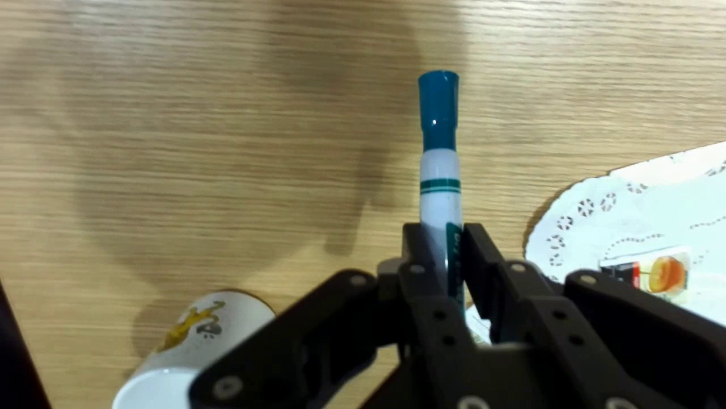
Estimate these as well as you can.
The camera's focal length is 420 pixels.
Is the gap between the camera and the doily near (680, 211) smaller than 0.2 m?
No
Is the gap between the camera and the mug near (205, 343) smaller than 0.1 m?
No
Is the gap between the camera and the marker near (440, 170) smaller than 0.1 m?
No
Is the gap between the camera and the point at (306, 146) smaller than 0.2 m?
No
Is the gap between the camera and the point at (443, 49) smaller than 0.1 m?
No
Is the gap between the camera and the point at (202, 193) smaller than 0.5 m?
Yes
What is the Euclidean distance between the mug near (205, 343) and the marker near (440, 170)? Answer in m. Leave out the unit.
0.182
